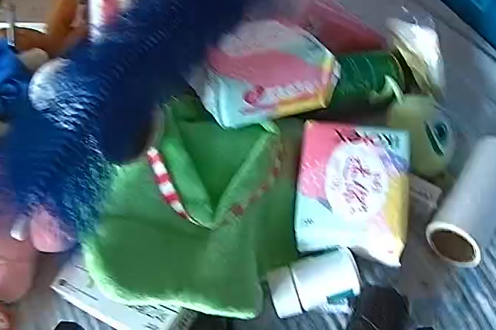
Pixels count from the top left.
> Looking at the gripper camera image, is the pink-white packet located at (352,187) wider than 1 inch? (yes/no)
yes
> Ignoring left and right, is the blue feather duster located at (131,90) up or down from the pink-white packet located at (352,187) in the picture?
up
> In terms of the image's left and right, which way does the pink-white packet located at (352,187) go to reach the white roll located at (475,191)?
right
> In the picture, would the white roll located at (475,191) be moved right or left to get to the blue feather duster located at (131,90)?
left
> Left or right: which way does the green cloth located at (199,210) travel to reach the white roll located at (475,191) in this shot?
right
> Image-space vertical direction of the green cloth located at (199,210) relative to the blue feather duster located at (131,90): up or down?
down
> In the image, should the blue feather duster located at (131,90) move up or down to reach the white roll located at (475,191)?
down
